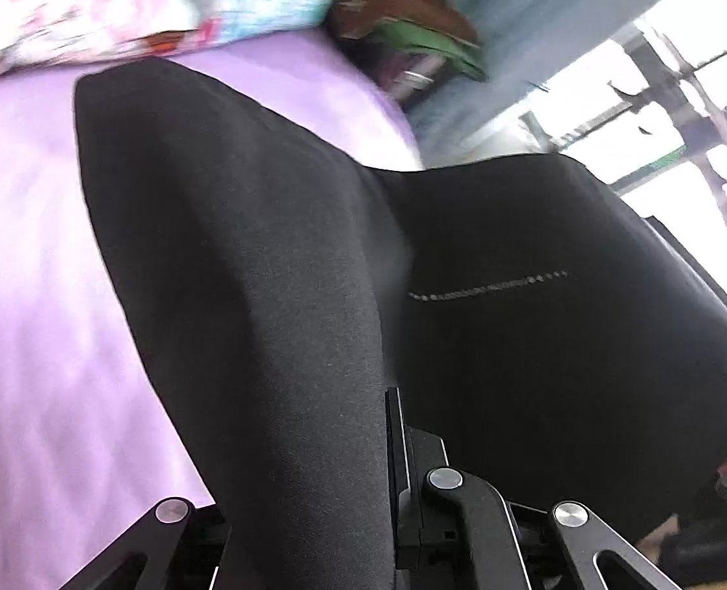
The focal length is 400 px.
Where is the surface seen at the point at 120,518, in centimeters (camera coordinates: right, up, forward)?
(-24.5, -22.0, 30.2)

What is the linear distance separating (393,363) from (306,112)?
0.627 metres

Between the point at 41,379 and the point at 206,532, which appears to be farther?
the point at 41,379

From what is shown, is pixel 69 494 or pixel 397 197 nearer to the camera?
pixel 397 197

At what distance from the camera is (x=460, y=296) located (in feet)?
0.580

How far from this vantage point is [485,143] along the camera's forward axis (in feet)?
3.831

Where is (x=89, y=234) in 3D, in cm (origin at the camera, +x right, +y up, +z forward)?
(-32.3, 7.4, 39.2)

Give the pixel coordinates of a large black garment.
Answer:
(273, 273)

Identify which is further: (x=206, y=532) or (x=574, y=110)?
(x=574, y=110)

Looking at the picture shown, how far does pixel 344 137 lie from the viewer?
689 mm

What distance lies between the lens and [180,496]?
1.152 ft

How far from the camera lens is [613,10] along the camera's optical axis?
2.118ft

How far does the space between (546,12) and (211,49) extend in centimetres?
80.3

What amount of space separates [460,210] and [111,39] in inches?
23.69

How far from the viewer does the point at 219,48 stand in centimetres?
61.8

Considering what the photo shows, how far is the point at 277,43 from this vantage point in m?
0.692

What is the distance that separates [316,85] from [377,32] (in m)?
0.201

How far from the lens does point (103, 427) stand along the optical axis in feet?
1.093
